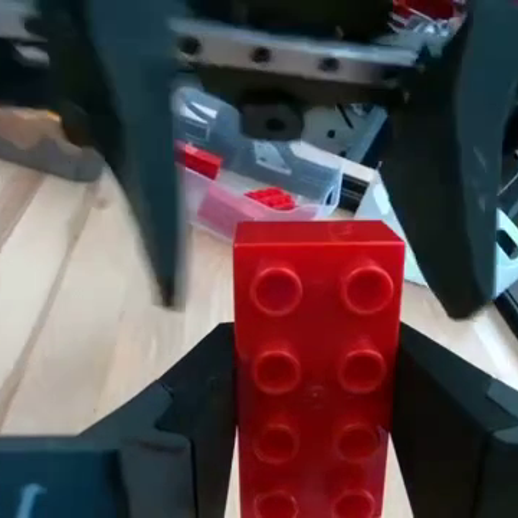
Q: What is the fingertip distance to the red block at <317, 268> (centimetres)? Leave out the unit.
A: 2.7
